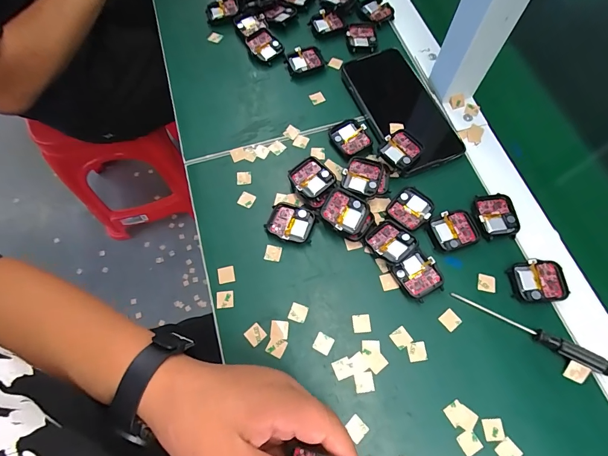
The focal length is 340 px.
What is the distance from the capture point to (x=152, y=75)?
2.308 ft

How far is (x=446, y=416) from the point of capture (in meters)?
0.280

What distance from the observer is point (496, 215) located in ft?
1.110

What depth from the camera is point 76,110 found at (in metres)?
0.588

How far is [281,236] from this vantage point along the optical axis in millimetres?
330

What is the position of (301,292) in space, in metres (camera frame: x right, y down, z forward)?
(-0.003, 0.060, 0.321)

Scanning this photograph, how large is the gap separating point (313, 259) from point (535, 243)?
8.28 inches

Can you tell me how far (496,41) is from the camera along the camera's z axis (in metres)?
0.332

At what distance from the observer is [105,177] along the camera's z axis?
3.949 feet

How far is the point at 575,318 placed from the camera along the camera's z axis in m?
0.300

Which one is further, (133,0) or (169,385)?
(133,0)

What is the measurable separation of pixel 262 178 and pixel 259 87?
126 mm

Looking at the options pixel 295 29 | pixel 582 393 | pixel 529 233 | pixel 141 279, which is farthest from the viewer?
pixel 141 279

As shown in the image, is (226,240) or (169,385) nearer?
(169,385)

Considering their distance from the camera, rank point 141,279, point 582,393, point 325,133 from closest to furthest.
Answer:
point 582,393 < point 325,133 < point 141,279

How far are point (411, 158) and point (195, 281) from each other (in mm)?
861

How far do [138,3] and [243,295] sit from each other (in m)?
0.535

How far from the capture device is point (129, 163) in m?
1.167

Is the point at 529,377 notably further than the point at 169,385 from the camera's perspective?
Yes

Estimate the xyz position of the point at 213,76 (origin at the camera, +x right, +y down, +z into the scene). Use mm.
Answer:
(-118, -199, 450)

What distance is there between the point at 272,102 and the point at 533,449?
0.411 m

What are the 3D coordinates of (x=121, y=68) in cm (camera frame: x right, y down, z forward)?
(-36.0, -31.5, 67.6)

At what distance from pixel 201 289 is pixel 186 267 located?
8.4cm
